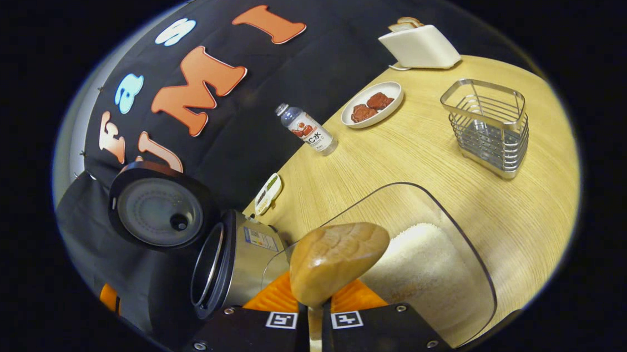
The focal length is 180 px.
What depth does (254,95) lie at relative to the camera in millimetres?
545

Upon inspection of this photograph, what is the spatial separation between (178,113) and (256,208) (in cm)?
53.2

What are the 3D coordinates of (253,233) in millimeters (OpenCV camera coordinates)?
(-92, 99, 252)

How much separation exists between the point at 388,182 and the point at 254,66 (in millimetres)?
587

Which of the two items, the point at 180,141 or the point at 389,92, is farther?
the point at 180,141

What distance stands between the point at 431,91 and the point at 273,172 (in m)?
0.660

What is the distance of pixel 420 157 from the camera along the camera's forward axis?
23.7cm

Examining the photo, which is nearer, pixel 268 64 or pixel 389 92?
pixel 389 92

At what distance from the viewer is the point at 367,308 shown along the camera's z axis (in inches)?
2.72

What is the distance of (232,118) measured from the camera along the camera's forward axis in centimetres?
58.1

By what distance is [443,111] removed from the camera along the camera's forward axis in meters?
0.238

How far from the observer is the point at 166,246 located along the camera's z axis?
0.268 metres

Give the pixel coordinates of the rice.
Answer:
(419, 260)

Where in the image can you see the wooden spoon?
(336,260)

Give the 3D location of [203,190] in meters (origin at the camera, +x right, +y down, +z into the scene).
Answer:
(-0.204, 0.029, 0.287)

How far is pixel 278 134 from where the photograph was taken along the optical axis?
65.3 cm

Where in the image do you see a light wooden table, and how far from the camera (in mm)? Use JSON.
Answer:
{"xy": [428, 149], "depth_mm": 233}

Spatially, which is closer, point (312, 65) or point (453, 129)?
point (453, 129)

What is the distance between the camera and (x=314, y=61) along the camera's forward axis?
502mm

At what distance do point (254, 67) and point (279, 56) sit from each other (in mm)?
95
